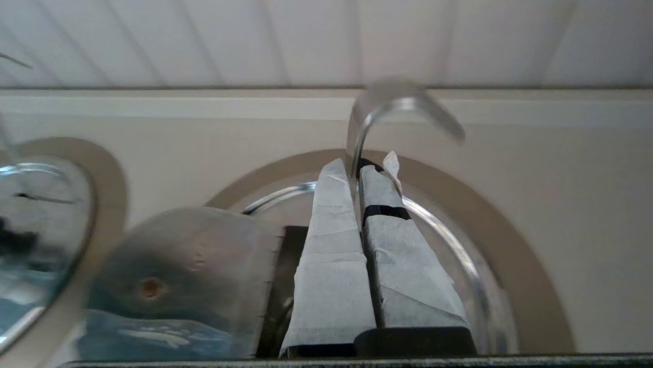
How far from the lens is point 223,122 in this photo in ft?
1.225

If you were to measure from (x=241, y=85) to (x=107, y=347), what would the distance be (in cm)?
27.0

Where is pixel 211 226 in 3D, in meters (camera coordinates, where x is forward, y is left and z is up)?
(0.261, 0.093, -0.032)

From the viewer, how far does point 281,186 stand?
30.5cm

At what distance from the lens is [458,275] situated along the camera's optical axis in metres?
0.242

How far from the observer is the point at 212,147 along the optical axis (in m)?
0.356

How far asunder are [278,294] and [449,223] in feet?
0.473

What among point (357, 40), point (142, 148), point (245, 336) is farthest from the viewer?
point (142, 148)

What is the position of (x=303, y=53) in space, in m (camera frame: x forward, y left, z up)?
(0.314, 0.024, 0.126)

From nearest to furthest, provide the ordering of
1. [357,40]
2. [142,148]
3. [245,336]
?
[245,336]
[357,40]
[142,148]

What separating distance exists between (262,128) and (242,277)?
0.562 ft

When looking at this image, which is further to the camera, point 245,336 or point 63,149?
point 63,149

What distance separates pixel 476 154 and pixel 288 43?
0.201 meters

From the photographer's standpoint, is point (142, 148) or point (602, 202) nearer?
point (602, 202)

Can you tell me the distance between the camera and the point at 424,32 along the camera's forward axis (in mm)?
274

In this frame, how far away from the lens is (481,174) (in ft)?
0.936

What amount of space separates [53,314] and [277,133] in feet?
0.868

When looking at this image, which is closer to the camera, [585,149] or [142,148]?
[585,149]

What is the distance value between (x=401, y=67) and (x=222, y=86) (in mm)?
200

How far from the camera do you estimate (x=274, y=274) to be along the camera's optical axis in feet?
0.851

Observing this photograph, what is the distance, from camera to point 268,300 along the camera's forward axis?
24.9 centimetres

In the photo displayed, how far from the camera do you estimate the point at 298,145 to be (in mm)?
337

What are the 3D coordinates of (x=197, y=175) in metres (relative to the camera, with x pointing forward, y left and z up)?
(0.340, 0.136, 0.011)
